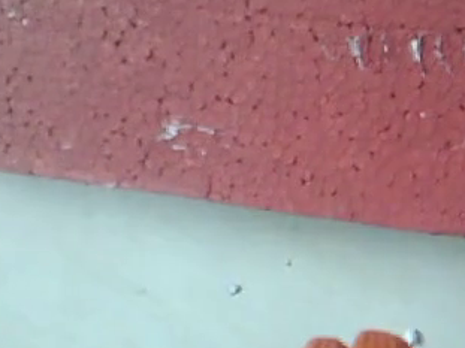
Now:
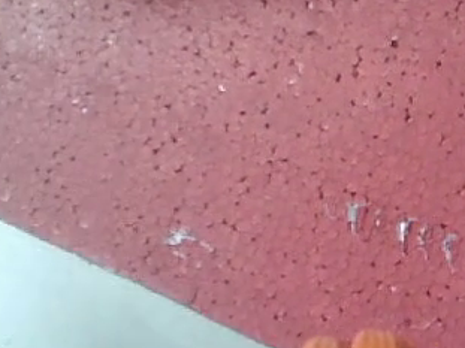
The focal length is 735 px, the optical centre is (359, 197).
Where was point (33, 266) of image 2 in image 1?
hidden
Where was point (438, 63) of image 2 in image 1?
out of view
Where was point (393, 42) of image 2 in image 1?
out of view
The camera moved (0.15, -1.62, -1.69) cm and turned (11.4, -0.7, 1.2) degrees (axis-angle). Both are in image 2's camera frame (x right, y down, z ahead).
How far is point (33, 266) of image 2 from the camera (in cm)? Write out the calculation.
In image 1: hidden, so can't triangulate
Depth ~ 27.9 cm
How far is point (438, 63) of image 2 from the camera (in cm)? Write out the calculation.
In image 1: out of view, so can't triangulate
Depth ~ 20.0 cm
